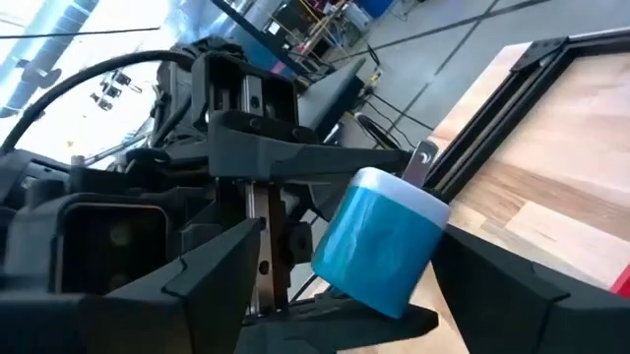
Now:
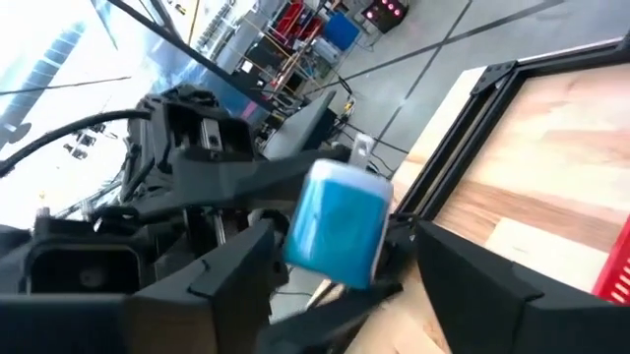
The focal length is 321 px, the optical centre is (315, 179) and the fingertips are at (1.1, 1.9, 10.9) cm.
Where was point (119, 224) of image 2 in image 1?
[151, 167]
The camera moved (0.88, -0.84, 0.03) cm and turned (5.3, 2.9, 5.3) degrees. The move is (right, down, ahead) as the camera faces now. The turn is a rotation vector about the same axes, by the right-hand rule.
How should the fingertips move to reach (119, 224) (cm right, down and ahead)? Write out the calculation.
In image 1: (151, 167)
Lens distortion: small, but there's too little parallax to triangulate reliably
Estimated depth ≈ 18.8 cm
Right of the camera = (x − centre x) × depth ÷ focal length = (119 − 315) × 18.8 ÷ 321 = -11.5 cm
Down from the camera = (y − centre y) × depth ÷ focal length = (224 − 179) × 18.8 ÷ 321 = 2.6 cm
From the fingertips = (right, down, depth) − fingertips = (-11.5, 2.6, 18.8) − (1.1, 1.9, 10.9) = (-12.6, 0.7, 7.9) cm
Would closing now pinch that exact spot? no
